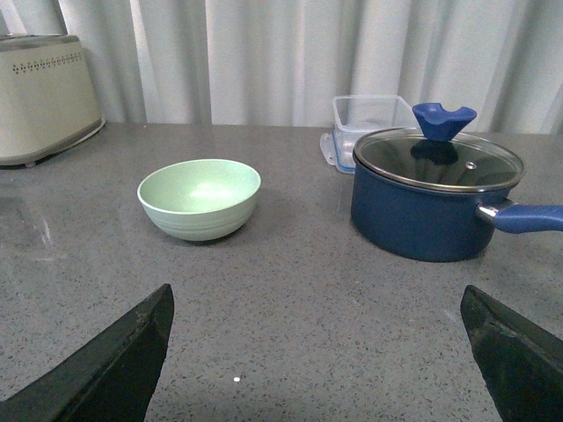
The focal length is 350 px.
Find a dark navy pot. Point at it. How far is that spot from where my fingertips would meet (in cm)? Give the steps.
Where the fingertips would meet: pixel (309, 293), depth ≈ 10.0 cm
Dark navy pot: pixel (435, 198), depth ≈ 31.8 cm
Ahead = object depth − fingertip depth = 31.8 − 10.0 = 21.8 cm
Right of the fingertips ≈ 13.2 cm
Down from the fingertips ≈ -3.8 cm
Straight-line distance = √(ahead² + right² + down²) = √(21.8² + 13.2² + (-3.8)²) = 25.8 cm
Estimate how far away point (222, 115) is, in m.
0.77
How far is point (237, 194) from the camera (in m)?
0.45
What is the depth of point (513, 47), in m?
0.68
